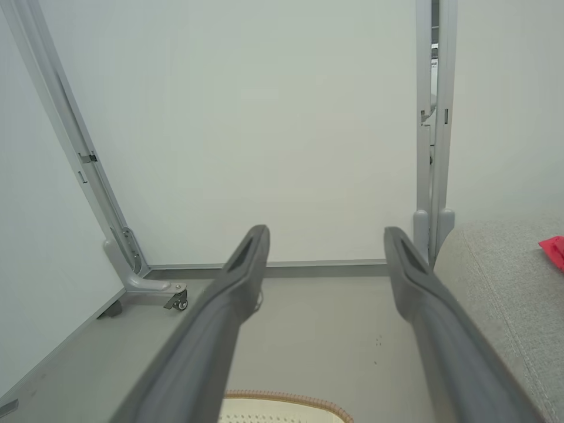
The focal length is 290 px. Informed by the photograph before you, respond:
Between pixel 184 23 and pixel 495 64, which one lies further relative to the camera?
pixel 184 23

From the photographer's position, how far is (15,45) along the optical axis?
0.720 m

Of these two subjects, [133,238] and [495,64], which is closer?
[495,64]

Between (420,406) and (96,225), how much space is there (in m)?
0.959

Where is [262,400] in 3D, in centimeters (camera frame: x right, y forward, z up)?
(-3.1, 46.7, -30.6)

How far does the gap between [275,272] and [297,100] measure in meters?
0.591

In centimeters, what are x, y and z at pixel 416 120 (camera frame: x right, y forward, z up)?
(33.1, 67.7, 22.5)

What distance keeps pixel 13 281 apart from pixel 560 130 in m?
1.317

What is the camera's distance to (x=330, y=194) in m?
0.812

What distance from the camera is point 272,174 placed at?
83.3 cm

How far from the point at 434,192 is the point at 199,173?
67.5 cm

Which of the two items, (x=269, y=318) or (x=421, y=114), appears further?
(x=269, y=318)

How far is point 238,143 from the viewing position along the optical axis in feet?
2.695

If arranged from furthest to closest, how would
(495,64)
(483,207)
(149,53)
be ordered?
1. (149,53)
2. (483,207)
3. (495,64)

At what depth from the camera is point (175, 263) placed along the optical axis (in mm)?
1072

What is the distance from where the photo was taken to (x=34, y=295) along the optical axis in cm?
74.3

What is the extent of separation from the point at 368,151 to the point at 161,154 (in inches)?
23.83

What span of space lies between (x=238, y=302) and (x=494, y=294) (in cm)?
37.6

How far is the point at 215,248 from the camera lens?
3.270 feet

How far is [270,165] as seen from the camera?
2.700 feet

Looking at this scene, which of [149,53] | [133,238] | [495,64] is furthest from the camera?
[133,238]

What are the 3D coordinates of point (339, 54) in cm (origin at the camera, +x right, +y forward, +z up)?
(13.6, 66.5, 37.1)

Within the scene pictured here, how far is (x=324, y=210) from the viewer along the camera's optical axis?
0.838 meters
